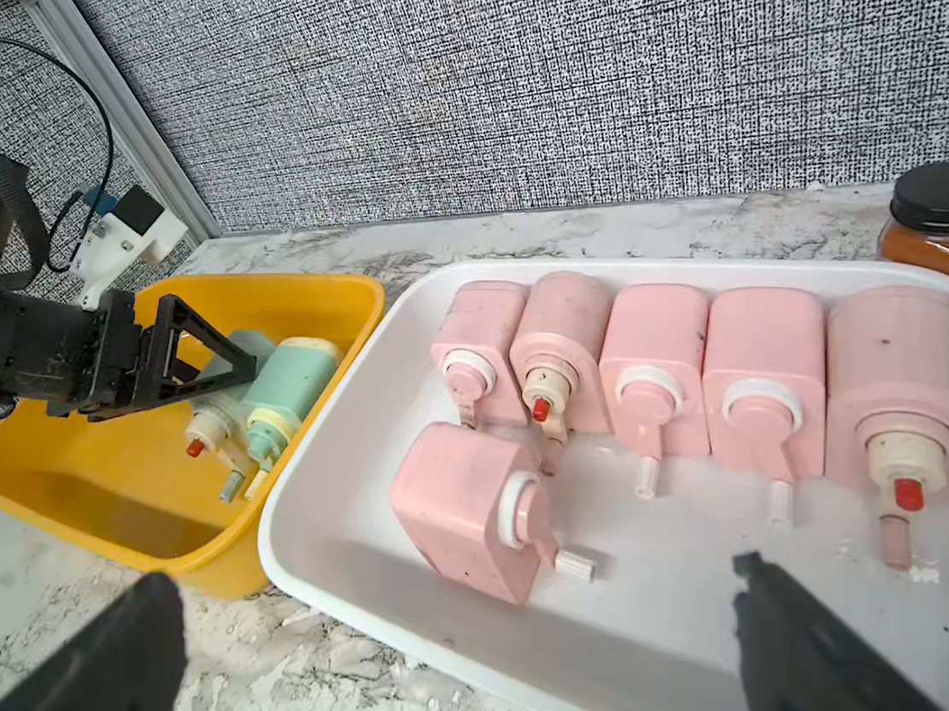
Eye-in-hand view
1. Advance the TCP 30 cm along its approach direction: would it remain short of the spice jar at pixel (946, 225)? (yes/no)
No.
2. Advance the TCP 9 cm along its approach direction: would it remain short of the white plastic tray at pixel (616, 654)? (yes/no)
Yes.
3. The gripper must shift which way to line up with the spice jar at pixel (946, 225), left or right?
Right.
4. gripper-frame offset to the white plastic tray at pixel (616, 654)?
0.078 m right / 0.192 m down / 0.115 m forward.
